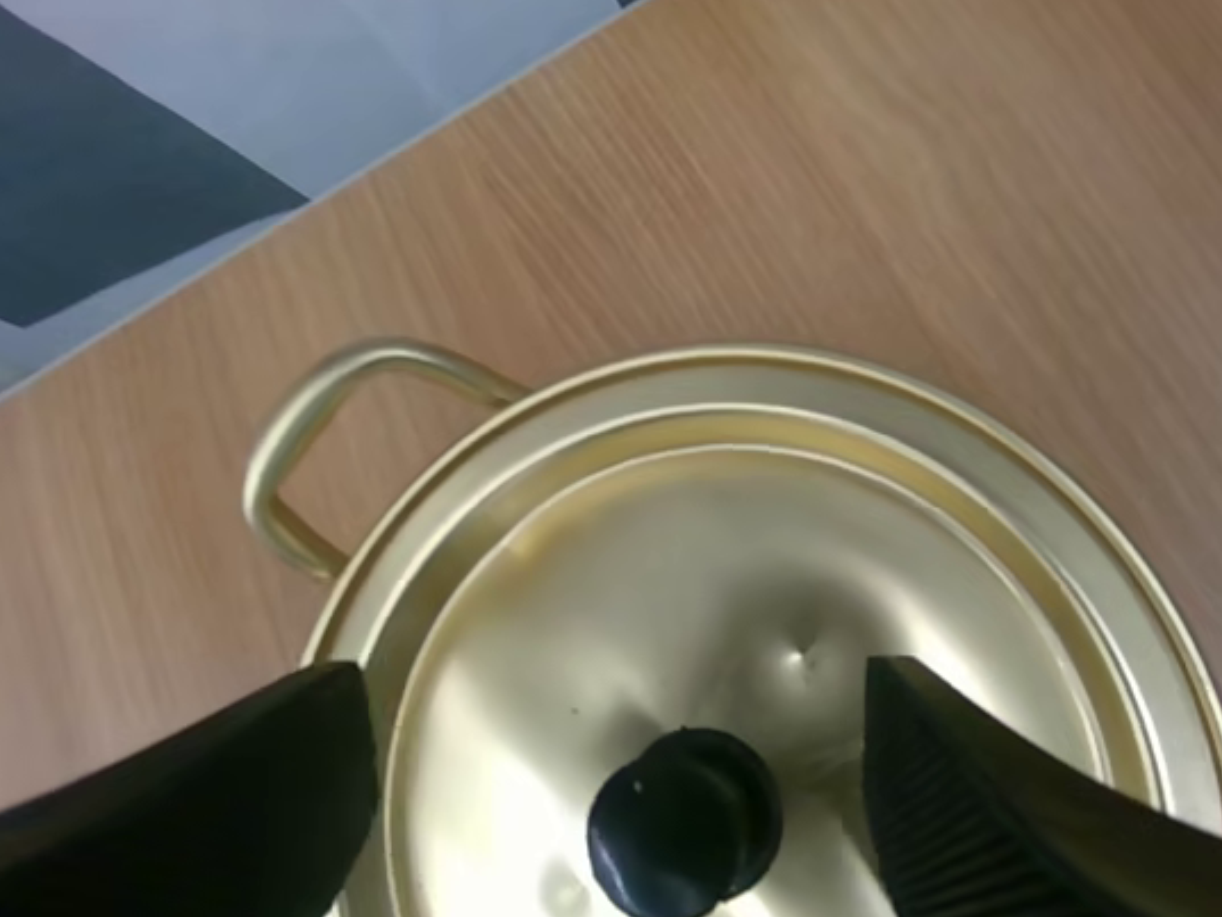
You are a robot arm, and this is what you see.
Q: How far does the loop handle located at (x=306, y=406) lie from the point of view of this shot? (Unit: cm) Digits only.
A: 27.7
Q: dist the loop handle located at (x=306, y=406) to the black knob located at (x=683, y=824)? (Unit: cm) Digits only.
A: 20.5
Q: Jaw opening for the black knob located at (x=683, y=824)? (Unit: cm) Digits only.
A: 3.0
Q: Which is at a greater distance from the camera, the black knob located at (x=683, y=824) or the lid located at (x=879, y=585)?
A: lid
